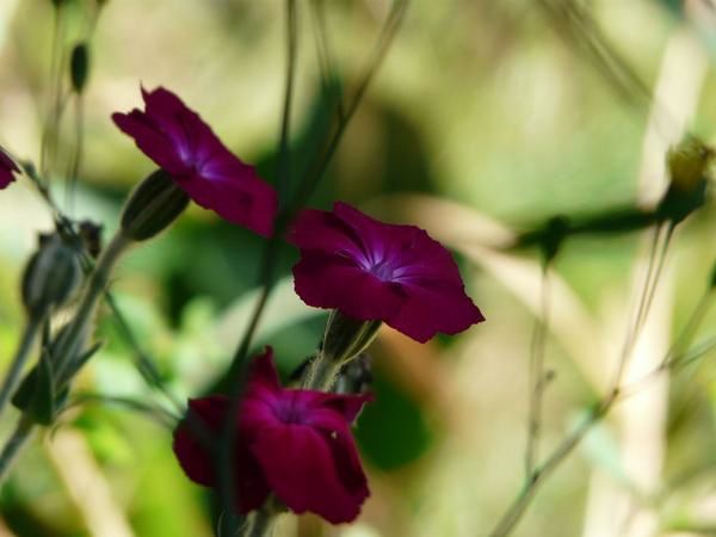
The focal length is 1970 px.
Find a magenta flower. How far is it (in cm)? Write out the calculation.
Pixel: (283, 448)
Opposite edges: (187, 417), (364, 476)
Apparent span = sqrt((364 - 187)**2 + (476 - 417)**2) = 187 px
Actual span ~ 2.7 cm
Distance from the camera = focal length * actual span / apparent span = 1970 * 2.7 / 187 = 28.4 cm
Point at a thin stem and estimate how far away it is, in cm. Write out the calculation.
Pixel: (271, 265)
Opposite edges: (221, 526), (396, 0)
Apparent span = sqrt((396 - 221)**2 + (526 - 0)**2) = 554 px
Actual span ~ 7.5 cm
Distance from the camera = focal length * actual span / apparent span = 1970 * 7.5 / 554 = 26.7 cm
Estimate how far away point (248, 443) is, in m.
0.289
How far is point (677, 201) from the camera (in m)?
0.333
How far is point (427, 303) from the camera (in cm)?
31.9
